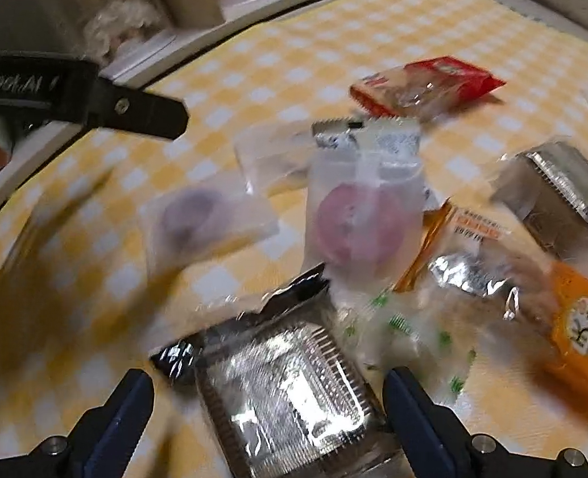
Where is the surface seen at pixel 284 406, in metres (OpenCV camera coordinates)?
(-0.003, 0.057, 0.111)

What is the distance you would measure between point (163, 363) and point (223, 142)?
0.530 feet

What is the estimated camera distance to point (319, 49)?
30.5cm

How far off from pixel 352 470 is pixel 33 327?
209 millimetres

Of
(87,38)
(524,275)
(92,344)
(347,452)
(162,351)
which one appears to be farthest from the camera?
(87,38)

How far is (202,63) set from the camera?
314 millimetres

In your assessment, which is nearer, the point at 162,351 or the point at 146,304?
the point at 162,351

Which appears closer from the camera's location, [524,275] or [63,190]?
[524,275]

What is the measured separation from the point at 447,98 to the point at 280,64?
0.151m

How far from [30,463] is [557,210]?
22.6 cm

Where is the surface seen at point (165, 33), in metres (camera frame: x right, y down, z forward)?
(-0.174, -0.303, 0.421)

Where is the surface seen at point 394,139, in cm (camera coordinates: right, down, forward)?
(5.5, -5.6, 18.3)

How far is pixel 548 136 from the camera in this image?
8.09 inches

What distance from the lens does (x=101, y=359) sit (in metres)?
0.162

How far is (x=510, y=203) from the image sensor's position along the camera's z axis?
171 millimetres

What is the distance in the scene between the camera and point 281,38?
0.320m

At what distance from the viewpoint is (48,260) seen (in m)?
0.210

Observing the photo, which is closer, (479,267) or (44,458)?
(44,458)

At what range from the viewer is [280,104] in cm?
26.1

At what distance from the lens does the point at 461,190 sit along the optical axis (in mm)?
188

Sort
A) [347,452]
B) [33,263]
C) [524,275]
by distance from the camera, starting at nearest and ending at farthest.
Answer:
[347,452] → [524,275] → [33,263]

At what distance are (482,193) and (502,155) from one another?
1.79 inches

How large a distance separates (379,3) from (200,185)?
0.339 meters
